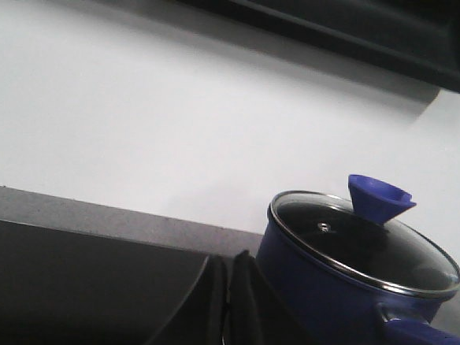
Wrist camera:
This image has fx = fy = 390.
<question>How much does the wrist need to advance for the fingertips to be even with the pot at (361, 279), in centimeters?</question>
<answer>Around 12.9 cm</answer>
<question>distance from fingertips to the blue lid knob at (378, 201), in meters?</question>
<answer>Around 0.228 m</answer>
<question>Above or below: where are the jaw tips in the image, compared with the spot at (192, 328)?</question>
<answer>Above</answer>
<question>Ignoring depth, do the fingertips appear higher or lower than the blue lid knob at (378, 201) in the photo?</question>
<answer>Lower</answer>
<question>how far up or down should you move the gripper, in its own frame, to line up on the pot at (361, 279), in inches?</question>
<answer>3.6 in down</answer>
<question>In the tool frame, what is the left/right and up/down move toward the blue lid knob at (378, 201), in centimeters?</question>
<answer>12.0 cm to the right / 5.8 cm down</answer>
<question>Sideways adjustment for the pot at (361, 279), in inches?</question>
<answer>3.6 in to the right</answer>
